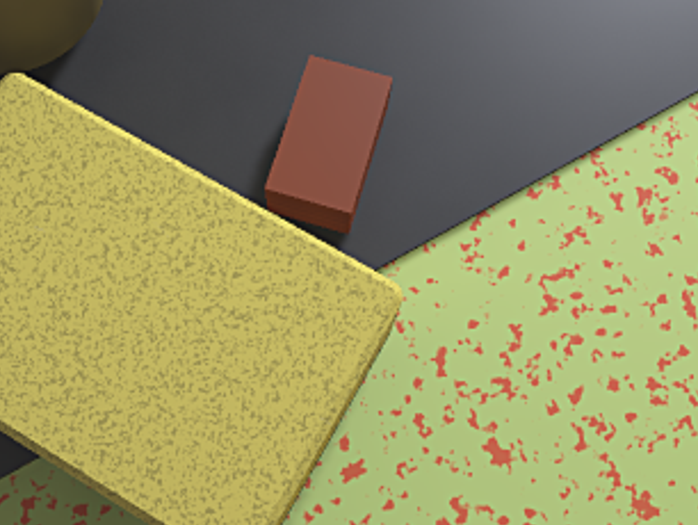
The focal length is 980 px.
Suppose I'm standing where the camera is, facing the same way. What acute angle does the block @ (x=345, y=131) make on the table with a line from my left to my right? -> 74 deg
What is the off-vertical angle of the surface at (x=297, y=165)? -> 90 deg
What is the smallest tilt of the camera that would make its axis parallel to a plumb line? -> 15 deg
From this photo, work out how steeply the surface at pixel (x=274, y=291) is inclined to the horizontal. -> 0 deg
